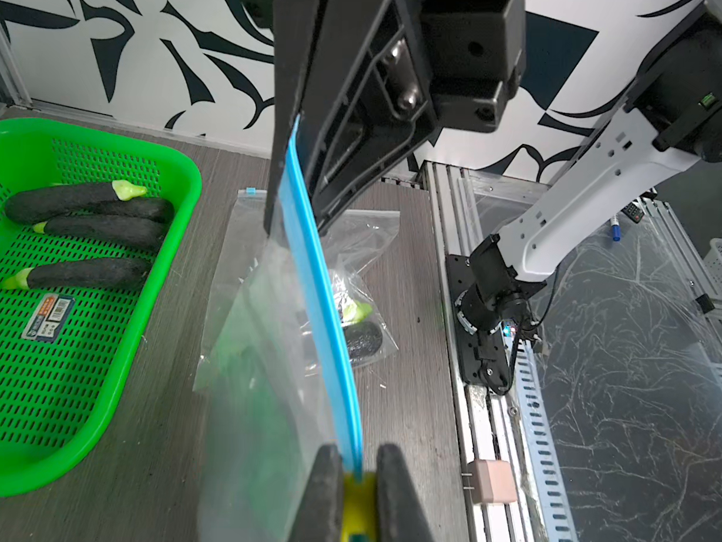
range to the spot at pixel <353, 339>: 47.5 centimetres
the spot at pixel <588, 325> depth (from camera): 65.3 centimetres
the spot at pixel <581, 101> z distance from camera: 67.0 centimetres
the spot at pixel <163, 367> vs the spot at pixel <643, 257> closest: The spot at pixel <163, 367>
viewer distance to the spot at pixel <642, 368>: 63.5 centimetres
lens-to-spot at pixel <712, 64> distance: 28.6 centimetres
